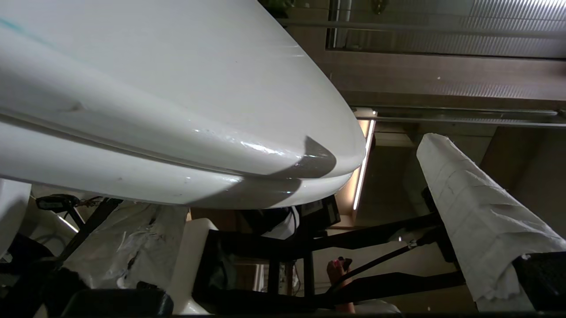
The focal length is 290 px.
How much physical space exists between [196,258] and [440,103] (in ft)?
4.065

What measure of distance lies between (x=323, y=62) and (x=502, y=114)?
87.7 centimetres

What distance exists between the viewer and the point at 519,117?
4.246 feet

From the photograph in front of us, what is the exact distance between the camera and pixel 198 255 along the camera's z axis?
0.345 meters

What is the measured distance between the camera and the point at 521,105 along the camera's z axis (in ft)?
4.203

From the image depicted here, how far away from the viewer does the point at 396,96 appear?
3.867ft

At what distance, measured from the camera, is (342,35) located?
4.890 ft

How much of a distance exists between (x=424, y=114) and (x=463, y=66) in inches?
20.61

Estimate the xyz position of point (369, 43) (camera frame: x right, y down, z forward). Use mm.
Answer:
(447, -617, 1506)

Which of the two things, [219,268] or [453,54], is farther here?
[453,54]

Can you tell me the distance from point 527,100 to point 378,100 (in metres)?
0.685

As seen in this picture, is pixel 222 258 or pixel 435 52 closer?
pixel 222 258

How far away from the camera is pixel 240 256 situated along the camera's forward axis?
0.381 meters

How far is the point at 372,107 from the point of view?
1201mm

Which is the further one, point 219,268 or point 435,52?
point 435,52

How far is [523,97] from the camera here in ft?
4.127

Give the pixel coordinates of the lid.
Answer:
(155, 110)

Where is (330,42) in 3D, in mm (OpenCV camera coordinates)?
(243, -628, 1519)
